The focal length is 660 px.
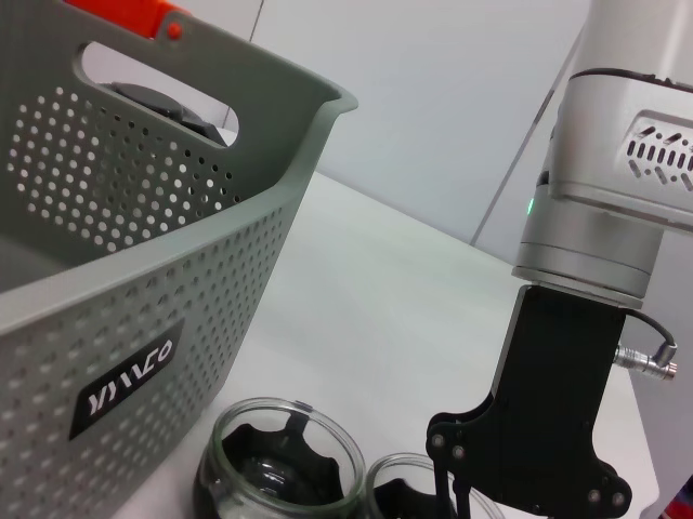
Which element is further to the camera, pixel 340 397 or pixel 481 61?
pixel 481 61

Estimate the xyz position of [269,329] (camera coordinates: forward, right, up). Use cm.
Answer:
(47.9, -5.1, -4.8)

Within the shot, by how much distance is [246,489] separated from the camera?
0.942 feet

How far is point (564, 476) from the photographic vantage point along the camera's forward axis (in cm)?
27.8

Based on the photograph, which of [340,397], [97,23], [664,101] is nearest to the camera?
[664,101]

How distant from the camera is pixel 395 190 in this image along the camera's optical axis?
84.6cm

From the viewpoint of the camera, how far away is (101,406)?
215 millimetres

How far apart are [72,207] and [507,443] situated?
0.300 meters

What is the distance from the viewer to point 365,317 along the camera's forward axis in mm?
553

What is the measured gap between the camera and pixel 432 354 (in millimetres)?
543

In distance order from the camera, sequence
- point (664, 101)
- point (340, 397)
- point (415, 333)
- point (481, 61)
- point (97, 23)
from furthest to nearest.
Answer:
point (481, 61) → point (415, 333) → point (340, 397) → point (97, 23) → point (664, 101)

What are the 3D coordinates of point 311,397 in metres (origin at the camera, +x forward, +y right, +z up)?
(0.426, -0.018, -0.086)

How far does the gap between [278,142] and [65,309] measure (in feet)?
0.714

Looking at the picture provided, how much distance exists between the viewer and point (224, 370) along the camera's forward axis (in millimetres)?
362

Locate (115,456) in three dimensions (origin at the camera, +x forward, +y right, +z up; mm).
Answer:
(247, -83, -72)

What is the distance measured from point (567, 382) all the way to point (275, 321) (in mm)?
258

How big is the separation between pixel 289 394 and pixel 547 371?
0.619 ft

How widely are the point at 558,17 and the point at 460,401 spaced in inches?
18.03

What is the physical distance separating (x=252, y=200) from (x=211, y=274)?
3.3 centimetres

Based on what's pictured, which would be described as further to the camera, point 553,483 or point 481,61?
point 481,61

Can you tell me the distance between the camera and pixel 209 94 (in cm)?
37.9

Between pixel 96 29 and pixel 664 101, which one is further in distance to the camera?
pixel 96 29

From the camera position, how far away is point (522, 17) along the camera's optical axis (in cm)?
73.3
